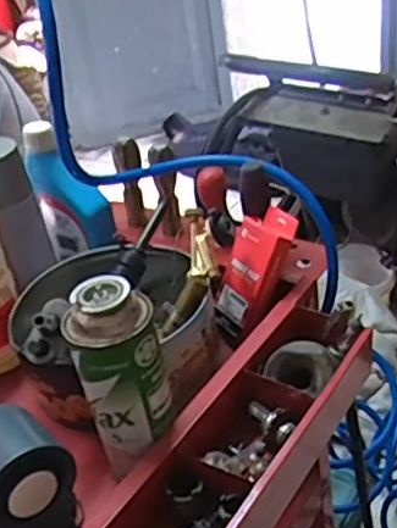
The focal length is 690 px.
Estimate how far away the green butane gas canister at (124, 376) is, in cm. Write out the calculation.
Opposite edges: (89, 278), (149, 447)
Real span ~ 14.1 cm
Span in pixels = sqrt((149 - 89)**2 + (447 - 278)**2) = 179 px
Distance from the camera = focal length * real span / span in pixels = 690 * 14.1 / 179 = 54.4 cm
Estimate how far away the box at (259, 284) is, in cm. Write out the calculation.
Opposite edges: (280, 208), (230, 343)
Real span ~ 14.7 cm
Span in pixels = sqrt((280 - 230)**2 + (343 - 208)**2) = 144 px
Distance from the camera = focal length * real span / span in pixels = 690 * 14.7 / 144 = 70.4 cm
